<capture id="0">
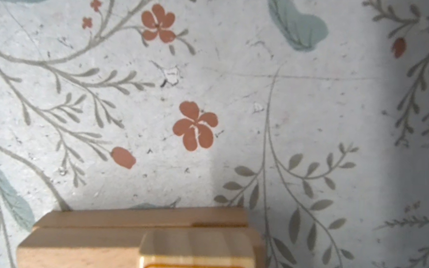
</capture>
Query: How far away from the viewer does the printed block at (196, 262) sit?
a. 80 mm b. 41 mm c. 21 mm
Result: a.
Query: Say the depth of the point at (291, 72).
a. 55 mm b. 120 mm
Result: b.
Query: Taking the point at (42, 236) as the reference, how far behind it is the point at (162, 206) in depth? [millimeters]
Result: 23 mm
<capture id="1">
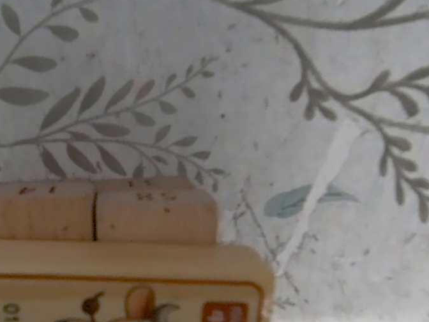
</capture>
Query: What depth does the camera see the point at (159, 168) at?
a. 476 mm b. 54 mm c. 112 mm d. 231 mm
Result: c.
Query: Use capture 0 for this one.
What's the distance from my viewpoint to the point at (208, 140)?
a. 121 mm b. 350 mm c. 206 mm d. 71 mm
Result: a.
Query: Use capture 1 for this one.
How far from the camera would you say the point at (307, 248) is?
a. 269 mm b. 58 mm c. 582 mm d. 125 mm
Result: d.
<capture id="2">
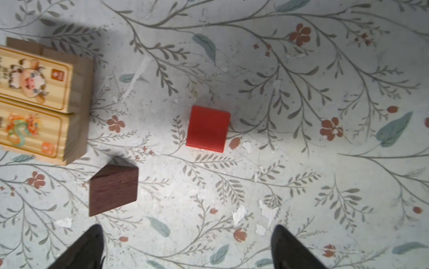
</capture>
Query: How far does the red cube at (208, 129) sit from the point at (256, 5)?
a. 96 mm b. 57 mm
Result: a.
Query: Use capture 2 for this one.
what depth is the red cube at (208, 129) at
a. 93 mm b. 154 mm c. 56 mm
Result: b.
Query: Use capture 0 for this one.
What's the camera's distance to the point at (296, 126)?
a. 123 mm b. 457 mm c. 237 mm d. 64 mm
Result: a.
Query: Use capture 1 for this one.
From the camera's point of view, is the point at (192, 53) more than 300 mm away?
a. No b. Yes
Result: a.
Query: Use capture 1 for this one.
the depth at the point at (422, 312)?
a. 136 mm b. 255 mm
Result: a.
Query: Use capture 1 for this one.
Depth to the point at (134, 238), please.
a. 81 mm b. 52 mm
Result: a.
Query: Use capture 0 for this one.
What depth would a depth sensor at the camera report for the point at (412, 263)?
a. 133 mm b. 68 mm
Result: a.
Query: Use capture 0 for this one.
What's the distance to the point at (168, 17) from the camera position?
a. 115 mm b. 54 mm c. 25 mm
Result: a.
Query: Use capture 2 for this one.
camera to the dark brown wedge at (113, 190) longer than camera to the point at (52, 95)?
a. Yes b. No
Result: a.
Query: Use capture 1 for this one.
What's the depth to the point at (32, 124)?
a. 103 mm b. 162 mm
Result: a.
